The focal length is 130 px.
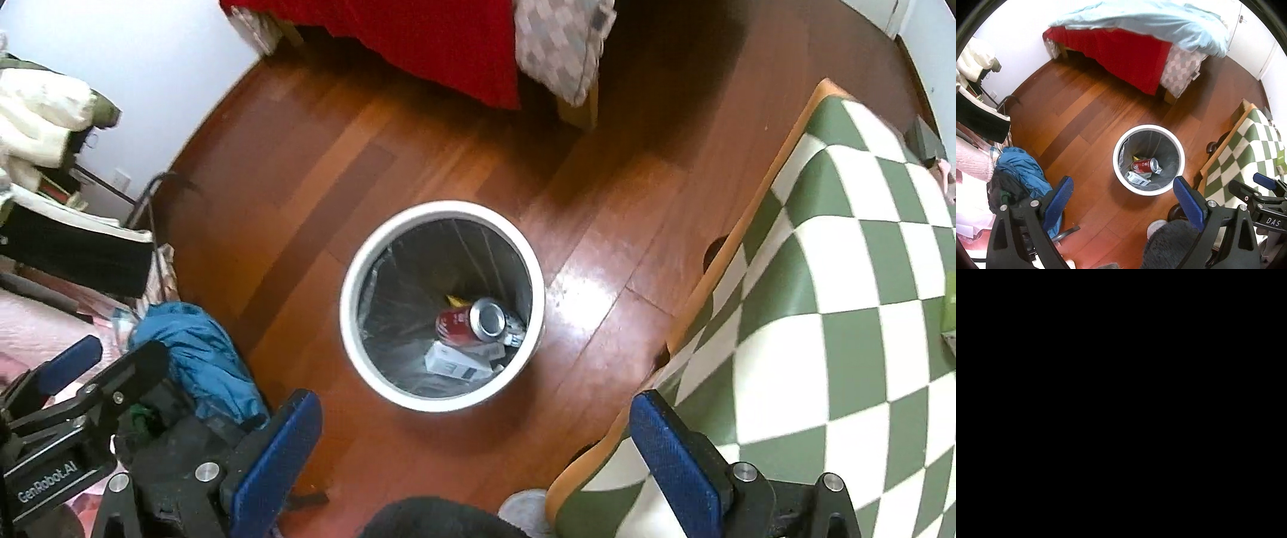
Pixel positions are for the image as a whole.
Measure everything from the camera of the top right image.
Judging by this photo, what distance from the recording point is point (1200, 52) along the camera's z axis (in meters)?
0.407

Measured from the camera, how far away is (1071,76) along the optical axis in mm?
1041

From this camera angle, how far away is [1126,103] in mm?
857

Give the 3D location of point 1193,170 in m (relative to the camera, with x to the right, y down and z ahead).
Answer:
(0.418, 0.175, 0.649)

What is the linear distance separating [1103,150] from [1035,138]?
547 mm

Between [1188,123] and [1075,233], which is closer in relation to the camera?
[1075,233]

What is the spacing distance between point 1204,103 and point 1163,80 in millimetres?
487

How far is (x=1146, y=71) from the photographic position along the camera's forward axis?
0.654 meters

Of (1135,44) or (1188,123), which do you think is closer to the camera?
(1135,44)

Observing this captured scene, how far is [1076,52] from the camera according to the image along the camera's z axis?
1258mm

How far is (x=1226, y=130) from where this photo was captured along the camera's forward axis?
740 millimetres

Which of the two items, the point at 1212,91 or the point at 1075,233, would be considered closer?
the point at 1075,233

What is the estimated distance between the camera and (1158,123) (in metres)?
0.782

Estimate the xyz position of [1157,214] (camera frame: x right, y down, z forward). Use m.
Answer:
(0.183, 0.389, 0.567)

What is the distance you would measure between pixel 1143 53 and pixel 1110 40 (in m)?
0.247

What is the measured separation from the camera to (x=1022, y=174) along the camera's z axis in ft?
1.608

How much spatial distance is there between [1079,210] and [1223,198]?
0.663 m

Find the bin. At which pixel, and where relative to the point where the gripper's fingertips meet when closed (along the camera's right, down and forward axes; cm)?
[1180,149], offset (20.5, -0.3, 28.7)
